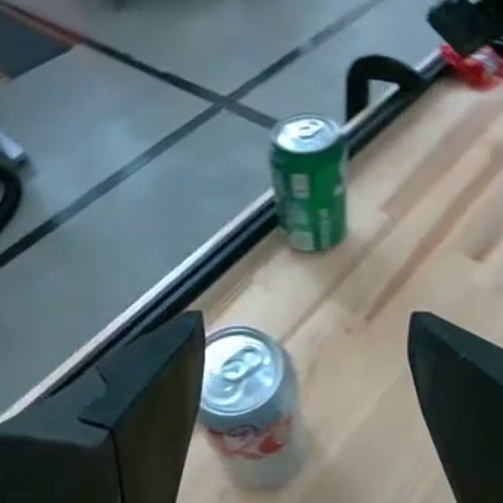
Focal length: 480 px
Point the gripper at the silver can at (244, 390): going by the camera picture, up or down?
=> down
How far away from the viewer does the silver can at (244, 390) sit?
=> roughly 25.2 cm
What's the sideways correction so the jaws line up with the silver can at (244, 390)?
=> 2.3 cm left
